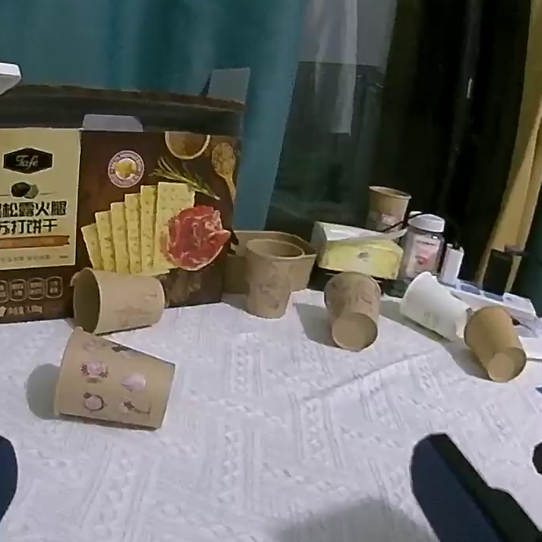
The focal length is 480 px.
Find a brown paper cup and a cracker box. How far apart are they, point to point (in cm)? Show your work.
Brown paper cup: pixel (106, 382), depth ~ 34.7 cm
Cracker box: pixel (67, 180), depth ~ 47.5 cm
Difference across the image ~ 19.8 cm
Depth difference = 47.5 - 34.7 = 12.8 cm
Distance = sqrt(difference across the image**2 + depth difference**2) = sqrt(19.8**2 + 12.8**2) = 23.6 cm
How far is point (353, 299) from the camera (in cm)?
54.3
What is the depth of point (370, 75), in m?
1.34
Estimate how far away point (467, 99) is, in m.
1.09
